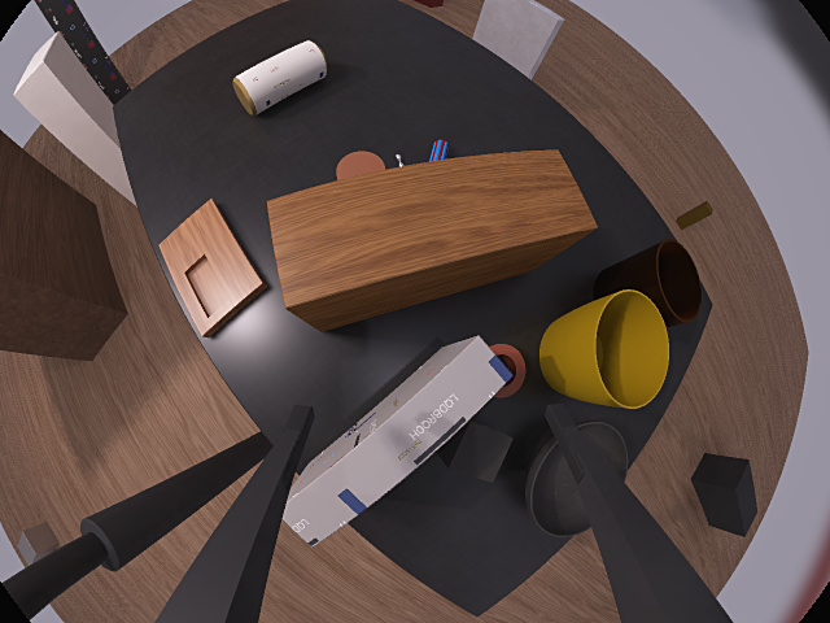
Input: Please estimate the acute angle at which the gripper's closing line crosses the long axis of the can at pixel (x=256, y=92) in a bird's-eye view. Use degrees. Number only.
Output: 42
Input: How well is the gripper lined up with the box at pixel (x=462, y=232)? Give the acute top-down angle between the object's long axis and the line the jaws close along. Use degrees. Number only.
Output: 18
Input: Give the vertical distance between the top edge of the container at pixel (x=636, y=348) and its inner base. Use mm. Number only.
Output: 99
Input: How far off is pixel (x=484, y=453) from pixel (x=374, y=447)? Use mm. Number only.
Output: 120
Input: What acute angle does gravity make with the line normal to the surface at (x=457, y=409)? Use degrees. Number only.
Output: 0
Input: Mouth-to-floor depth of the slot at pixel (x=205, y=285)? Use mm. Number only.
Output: 8
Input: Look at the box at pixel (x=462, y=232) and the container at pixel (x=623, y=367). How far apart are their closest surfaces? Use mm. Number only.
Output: 56
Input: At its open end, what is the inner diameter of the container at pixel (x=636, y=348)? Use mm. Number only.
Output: 102
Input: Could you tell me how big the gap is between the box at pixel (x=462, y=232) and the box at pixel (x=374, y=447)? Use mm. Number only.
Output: 48
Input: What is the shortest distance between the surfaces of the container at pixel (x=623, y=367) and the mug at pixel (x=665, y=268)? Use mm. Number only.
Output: 11
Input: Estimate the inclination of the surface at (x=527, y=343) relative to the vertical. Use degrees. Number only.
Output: 90
